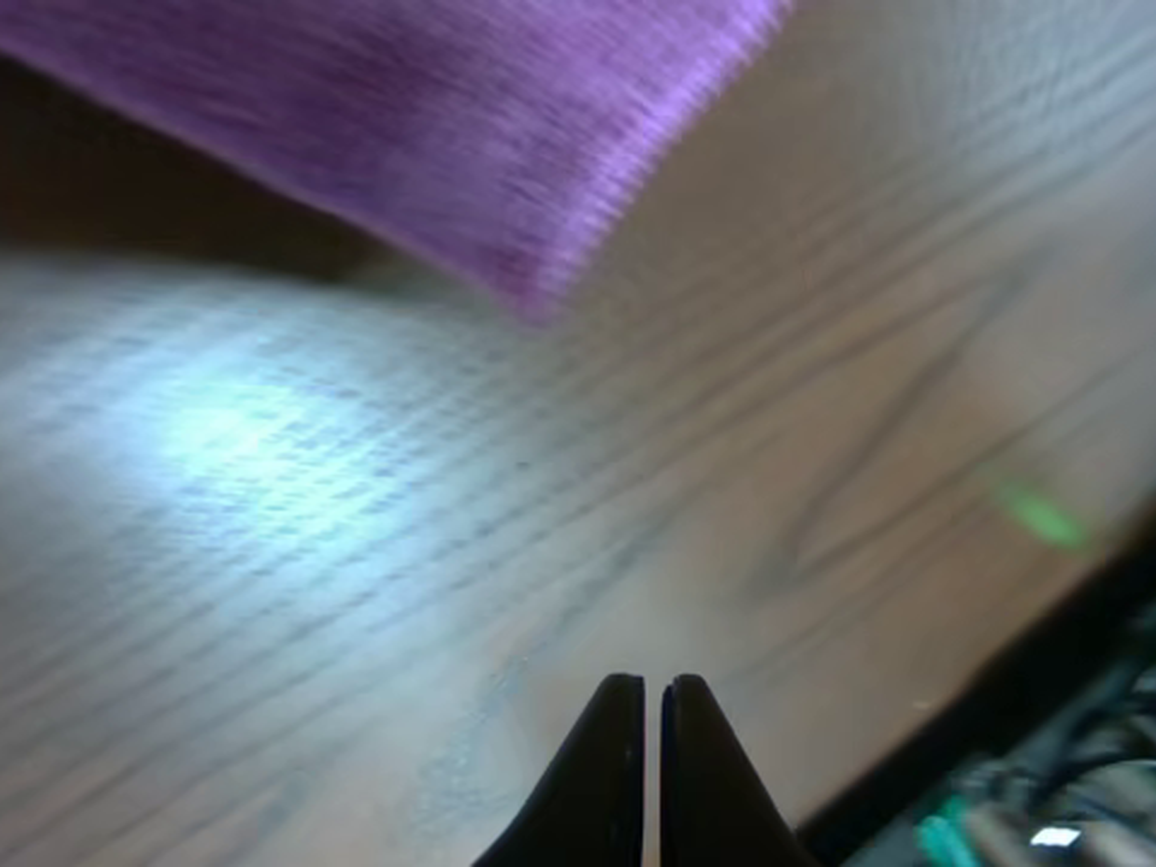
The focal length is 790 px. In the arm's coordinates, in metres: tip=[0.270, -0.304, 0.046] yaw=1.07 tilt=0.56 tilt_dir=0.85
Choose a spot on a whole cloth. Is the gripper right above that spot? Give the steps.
Whole cloth: at (468, 121)
Where the gripper would land: (479, 486)
Gap right in the picture ~ 0.001 m
Gap up in the picture ~ 0.061 m
Picture right, in the arm's axes = (cos(yaw), sin(yaw)) = (cos(1.07), sin(1.07)) = (0.480, 0.877)
Picture up, in the arm's axes = (-sin(yaw), cos(yaw)) = (-0.877, 0.480)
Move = gap right * picture right + gap up * picture up = 0.001 * (0.480, 0.877) + 0.061 * (-0.877, 0.480) = (-0.053, 0.030) m
Target = tip + move = (0.270, -0.304) + (-0.053, 0.030) = (0.217, -0.274) m
Distance to move = sqrt((-0.053)**2 + 0.030**2) = 0.061 m
Lined up (within 0.02 m)? 0.061 >= 0.02, so no
